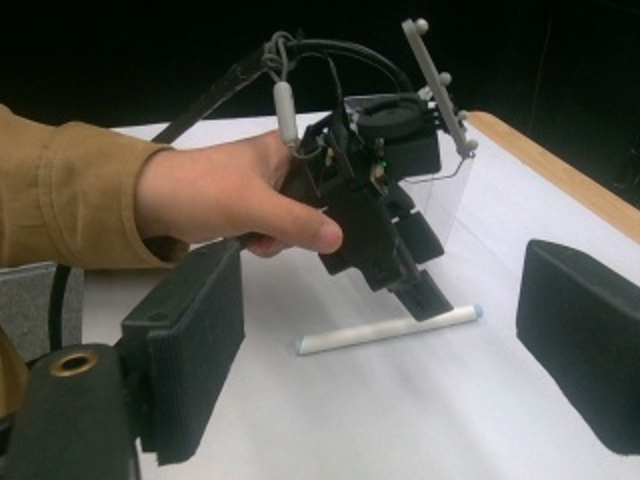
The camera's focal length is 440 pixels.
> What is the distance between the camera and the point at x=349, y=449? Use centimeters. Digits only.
24.9
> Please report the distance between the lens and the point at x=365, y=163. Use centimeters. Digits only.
22.7
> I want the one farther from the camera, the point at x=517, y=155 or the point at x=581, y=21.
point at x=581, y=21
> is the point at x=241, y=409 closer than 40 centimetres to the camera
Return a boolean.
true
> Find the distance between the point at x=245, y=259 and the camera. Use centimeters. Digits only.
36.8
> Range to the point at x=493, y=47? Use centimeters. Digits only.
137.0
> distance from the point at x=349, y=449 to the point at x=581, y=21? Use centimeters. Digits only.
155.9
